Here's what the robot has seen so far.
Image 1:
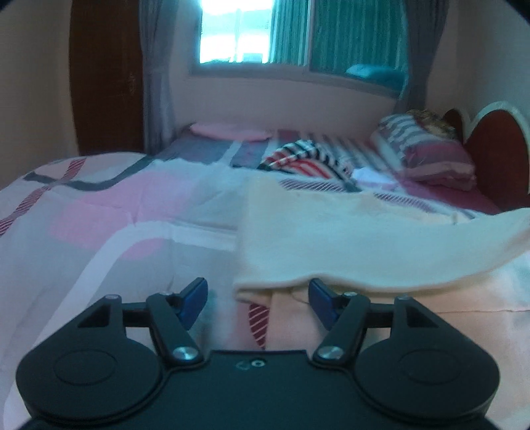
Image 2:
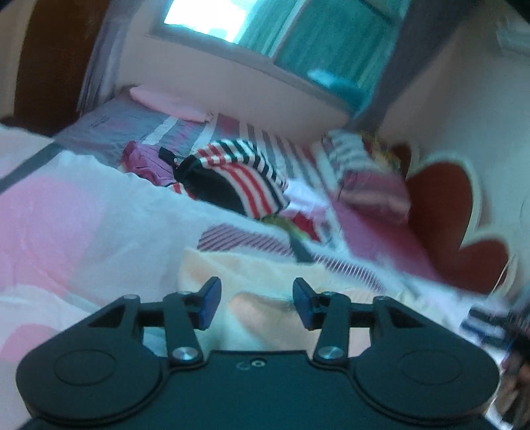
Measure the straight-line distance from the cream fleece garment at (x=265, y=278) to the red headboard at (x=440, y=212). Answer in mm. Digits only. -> 1451
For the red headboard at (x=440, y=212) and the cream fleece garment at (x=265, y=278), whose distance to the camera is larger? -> red headboard
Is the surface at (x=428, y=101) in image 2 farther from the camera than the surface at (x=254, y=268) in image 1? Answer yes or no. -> yes
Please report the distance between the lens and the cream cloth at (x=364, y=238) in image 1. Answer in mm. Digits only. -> 226
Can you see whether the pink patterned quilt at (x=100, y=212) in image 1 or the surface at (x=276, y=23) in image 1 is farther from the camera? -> surface at (x=276, y=23) in image 1
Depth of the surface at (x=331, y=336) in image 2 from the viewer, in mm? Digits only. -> 70
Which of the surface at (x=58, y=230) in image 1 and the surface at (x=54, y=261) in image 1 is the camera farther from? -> surface at (x=58, y=230) in image 1
